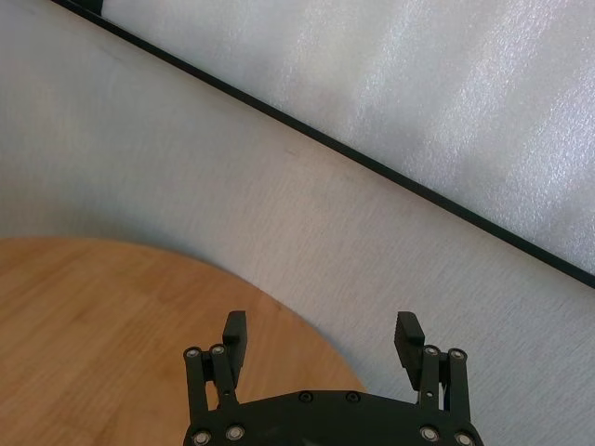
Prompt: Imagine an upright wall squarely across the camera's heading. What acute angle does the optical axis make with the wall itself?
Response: Roughly 67°.

